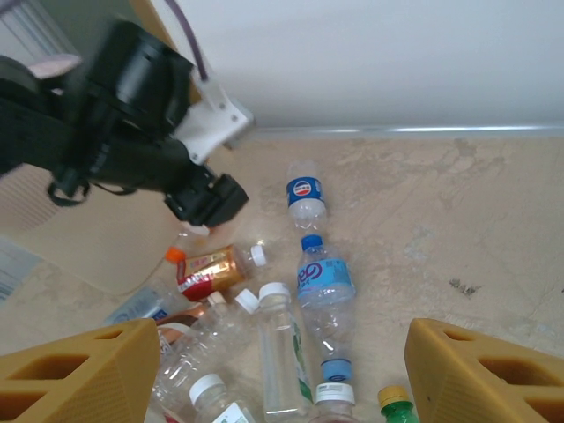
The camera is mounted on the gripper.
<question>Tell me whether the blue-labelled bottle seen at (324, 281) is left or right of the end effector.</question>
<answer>Right</answer>
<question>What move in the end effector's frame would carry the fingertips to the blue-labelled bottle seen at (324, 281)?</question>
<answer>0.050m right, 0.196m down, 0.270m forward</answer>
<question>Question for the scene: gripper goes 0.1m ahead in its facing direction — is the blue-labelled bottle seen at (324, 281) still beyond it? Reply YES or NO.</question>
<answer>YES</answer>
